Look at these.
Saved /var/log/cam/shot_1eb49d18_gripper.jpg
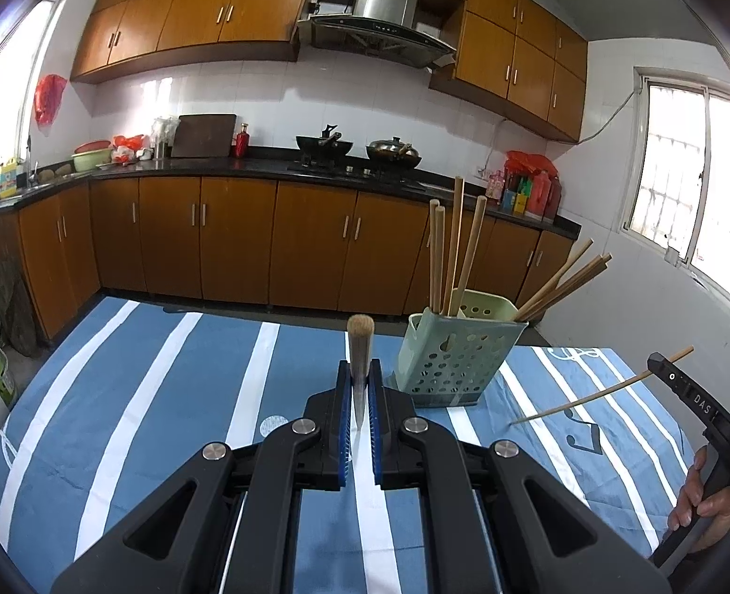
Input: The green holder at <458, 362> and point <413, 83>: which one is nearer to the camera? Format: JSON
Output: {"value": "green holder at <458, 362>"}
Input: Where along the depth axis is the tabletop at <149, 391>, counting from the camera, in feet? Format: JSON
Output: {"value_ft": 0.8}
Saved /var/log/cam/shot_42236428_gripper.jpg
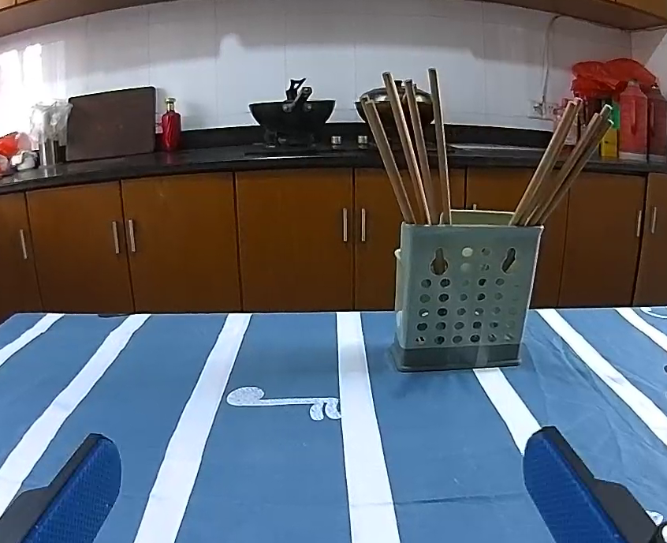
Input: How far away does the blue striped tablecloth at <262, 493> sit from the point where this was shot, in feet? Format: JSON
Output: {"value_ft": 0.9}
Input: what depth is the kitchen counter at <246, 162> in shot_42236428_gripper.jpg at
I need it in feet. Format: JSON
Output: {"value_ft": 4.8}
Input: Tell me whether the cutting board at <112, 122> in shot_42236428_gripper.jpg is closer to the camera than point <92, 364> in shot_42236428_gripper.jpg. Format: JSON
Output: {"value": false}
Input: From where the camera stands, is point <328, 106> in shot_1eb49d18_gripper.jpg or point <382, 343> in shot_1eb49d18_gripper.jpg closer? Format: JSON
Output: {"value": "point <382, 343> in shot_1eb49d18_gripper.jpg"}
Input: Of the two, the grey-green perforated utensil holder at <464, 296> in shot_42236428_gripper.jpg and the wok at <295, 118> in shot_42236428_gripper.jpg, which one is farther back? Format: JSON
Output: {"value": "wok"}
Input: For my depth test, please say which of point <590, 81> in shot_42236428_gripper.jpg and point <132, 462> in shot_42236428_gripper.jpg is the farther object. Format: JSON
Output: {"value": "point <590, 81> in shot_42236428_gripper.jpg"}
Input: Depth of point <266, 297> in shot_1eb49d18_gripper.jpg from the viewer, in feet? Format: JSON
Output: {"value_ft": 4.9}
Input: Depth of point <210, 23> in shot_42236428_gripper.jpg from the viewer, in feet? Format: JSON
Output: {"value_ft": 6.0}
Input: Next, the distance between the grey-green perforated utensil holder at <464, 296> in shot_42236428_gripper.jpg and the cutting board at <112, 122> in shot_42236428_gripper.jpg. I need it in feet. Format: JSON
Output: {"value_ft": 6.1}
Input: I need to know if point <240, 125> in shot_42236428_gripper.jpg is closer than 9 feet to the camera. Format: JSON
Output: {"value": true}
